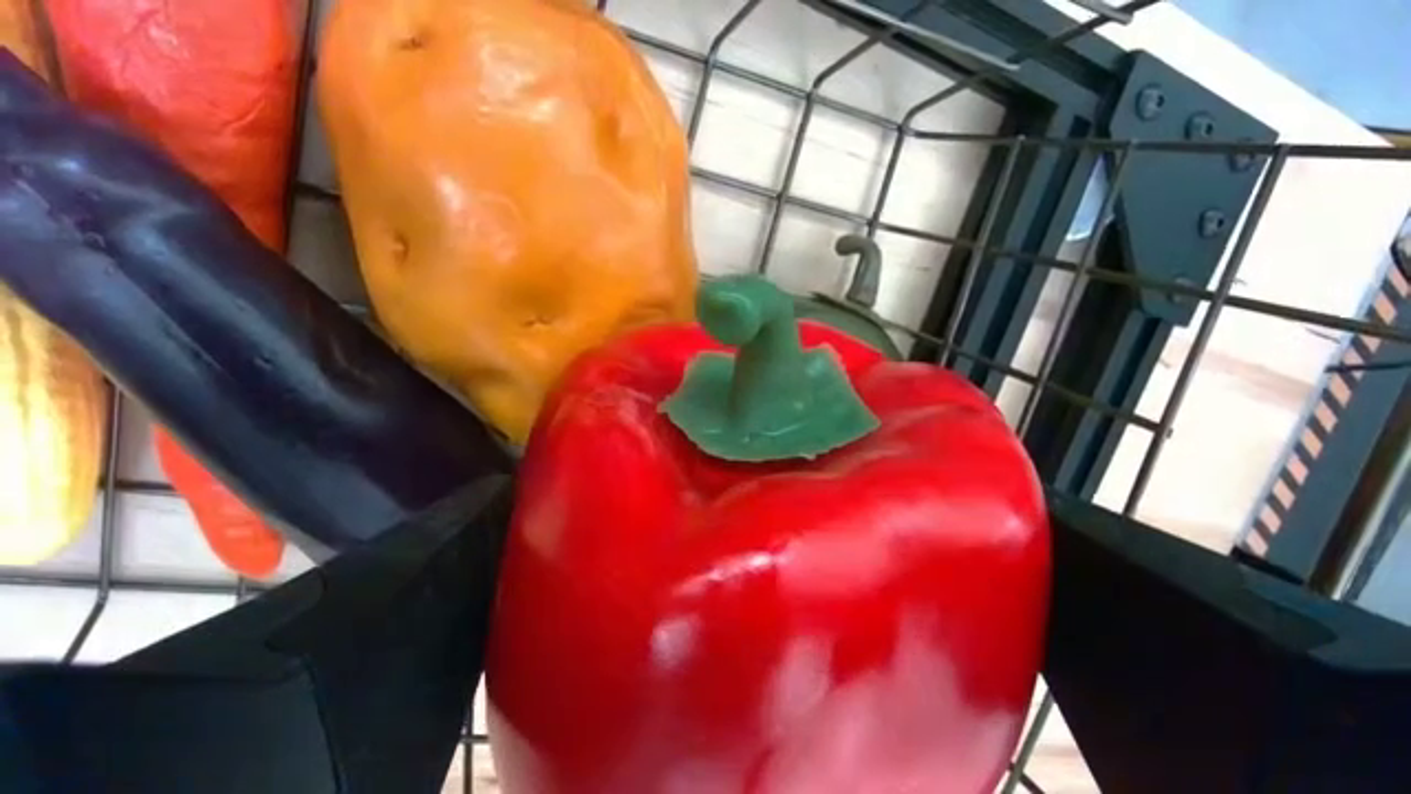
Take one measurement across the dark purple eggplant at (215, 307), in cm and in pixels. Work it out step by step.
Actual span ≈ 3.3 cm
Endpoints: (137, 400), (265, 248)
Apparent span = sqrt((265 - 137)^2 + (400 - 248)^2) = 199 px
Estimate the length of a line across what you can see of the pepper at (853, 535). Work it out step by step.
Actual span ≈ 6.2 cm
Endpoints: (510, 535), (1048, 535)
Apparent span = 1048 - 510 = 538 px
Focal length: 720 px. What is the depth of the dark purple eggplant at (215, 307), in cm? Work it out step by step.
Distance = focal length * actual span / apparent span = 720 * 3.3 / 199 = 11.9 cm
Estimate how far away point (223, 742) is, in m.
0.050
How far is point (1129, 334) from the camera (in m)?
0.226
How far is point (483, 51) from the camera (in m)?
0.117
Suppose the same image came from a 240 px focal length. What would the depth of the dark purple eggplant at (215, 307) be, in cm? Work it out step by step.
Distance = focal length * actual span / apparent span = 240 * 3.3 / 199 = 4.0 cm
